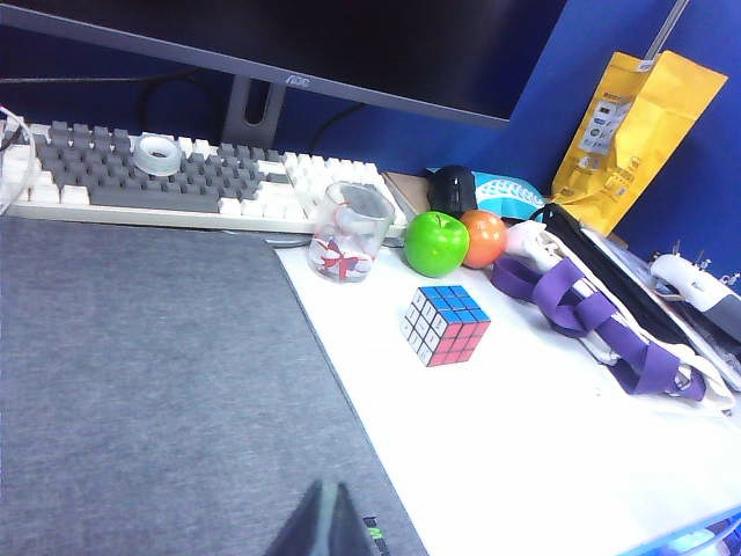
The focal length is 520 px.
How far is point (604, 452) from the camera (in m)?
0.499
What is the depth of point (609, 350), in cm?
61.9
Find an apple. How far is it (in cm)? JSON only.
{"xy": [435, 248], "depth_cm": 62.6}
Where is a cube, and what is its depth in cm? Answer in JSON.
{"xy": [444, 323], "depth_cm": 48.8}
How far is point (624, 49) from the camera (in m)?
0.872
